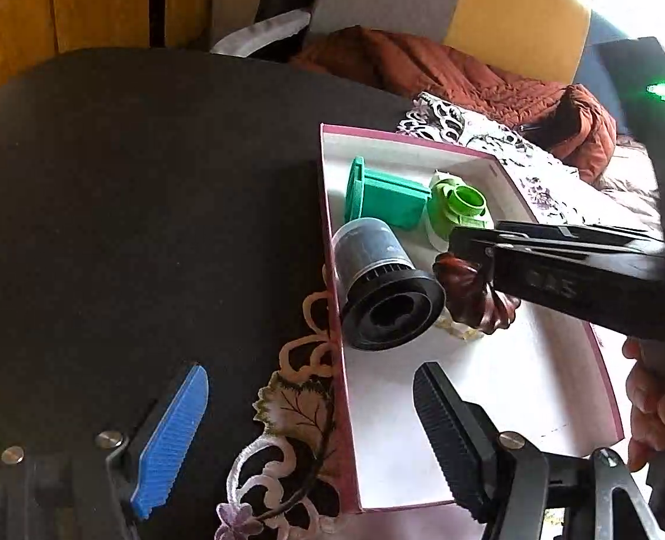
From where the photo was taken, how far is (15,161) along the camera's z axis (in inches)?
10.16

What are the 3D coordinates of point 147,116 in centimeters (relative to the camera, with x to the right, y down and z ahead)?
(-20.0, -16.9, 33.3)

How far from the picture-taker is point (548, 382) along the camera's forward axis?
0.211 metres

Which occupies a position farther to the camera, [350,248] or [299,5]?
[299,5]

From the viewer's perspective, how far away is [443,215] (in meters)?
0.249

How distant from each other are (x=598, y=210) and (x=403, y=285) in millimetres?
424

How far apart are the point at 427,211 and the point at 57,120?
16.58 inches

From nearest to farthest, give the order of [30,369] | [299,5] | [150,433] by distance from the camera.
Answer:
[150,433]
[30,369]
[299,5]

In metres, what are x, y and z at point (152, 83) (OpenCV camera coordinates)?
(-0.235, -0.249, 0.390)

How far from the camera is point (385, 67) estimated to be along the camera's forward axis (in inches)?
25.69

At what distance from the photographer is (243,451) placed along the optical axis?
15.4 cm

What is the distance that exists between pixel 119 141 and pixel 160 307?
20.9 centimetres

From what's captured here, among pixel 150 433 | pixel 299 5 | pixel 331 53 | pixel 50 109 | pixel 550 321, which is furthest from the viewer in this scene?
pixel 299 5

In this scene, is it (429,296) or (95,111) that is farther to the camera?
(95,111)

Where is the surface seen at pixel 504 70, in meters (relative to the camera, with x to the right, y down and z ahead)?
(0.448, -0.505, 0.747)

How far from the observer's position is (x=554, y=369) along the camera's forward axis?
21.9 cm

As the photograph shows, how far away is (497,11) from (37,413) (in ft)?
3.688

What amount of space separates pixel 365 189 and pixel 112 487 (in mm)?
231

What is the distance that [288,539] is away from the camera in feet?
0.437

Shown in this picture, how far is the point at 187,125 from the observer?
0.330 metres

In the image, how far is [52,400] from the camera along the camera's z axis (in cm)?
14.7

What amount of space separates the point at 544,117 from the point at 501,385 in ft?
2.207

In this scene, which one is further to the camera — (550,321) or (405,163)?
(405,163)
